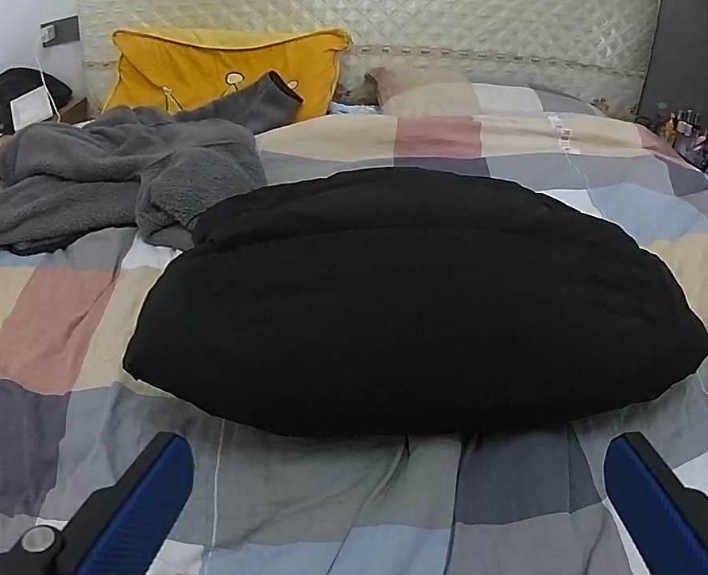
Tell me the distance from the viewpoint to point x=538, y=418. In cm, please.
40.1 centimeters
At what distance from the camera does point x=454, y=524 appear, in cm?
36.5 centimeters
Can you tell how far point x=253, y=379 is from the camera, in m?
0.363 meters
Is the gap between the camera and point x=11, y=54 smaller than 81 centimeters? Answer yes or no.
no
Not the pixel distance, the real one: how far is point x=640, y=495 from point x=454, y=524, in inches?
12.5 inches
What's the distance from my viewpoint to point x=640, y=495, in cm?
8.7 centimeters
